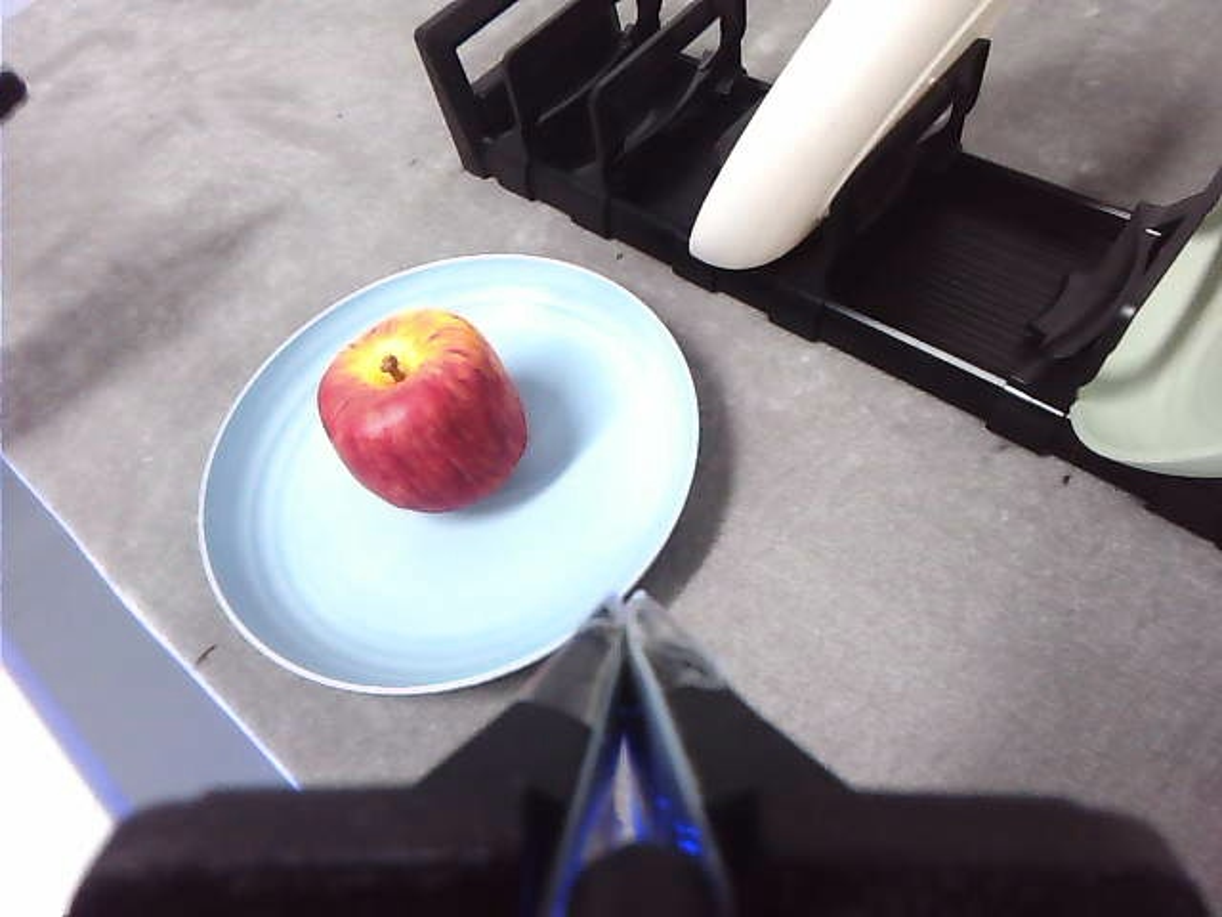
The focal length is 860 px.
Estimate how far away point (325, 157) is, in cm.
48.8
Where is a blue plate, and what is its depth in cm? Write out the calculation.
Location: (575, 554)
Edge pixels: (242, 633), (653, 313)
Size in the image = √((653 - 242)² + (633 - 313)²) = 521 px
Physical size ≈ 19.9 cm
Depth = focal length × physical size / size in the image = 860 × 19.9 / 521 = 32.8 cm
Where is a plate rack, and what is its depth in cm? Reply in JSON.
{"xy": [955, 251], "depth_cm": 37.7}
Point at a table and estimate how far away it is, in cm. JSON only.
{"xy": [898, 554], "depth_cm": 31.2}
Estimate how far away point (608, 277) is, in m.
0.41
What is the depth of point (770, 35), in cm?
48.8
